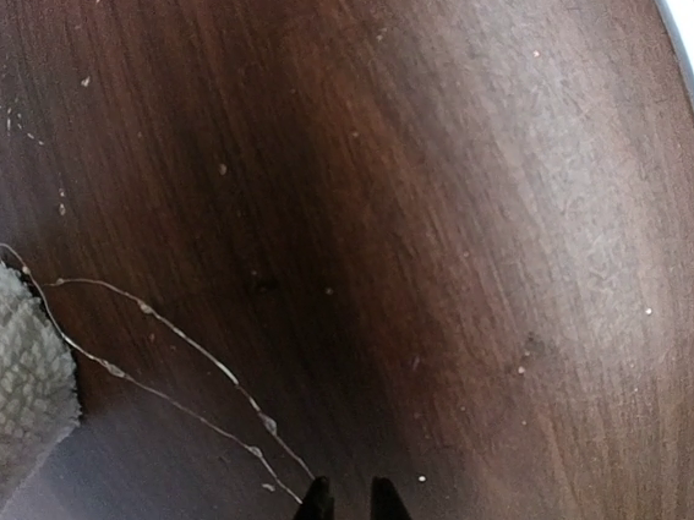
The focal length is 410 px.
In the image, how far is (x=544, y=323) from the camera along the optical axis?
93mm

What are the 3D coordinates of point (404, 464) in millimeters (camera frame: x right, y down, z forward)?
(17, 61, 113)

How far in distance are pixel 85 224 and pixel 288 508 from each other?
122 millimetres

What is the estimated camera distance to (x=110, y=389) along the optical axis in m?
0.136

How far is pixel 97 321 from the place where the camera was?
128 millimetres

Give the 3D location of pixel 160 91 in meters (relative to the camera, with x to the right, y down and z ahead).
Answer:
(-0.052, -0.048, 0.101)

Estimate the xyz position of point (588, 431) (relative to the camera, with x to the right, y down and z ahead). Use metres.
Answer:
(0.069, 0.048, 0.097)

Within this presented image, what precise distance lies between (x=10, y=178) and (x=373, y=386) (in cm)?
15.7

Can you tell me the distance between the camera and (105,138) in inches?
4.30

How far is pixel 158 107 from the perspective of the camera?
0.337 ft

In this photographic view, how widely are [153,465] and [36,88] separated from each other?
6.04 inches

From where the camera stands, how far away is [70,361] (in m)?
0.133

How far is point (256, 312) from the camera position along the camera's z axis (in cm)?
11.1

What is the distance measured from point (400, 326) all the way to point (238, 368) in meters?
0.051

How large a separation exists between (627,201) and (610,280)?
0.020 metres

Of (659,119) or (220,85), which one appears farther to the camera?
(220,85)

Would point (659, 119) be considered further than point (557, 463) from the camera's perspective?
No

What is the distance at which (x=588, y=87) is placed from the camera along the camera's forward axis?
0.255 ft

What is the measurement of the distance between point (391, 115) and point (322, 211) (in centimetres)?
2.8

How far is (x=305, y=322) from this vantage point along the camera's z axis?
0.354 ft
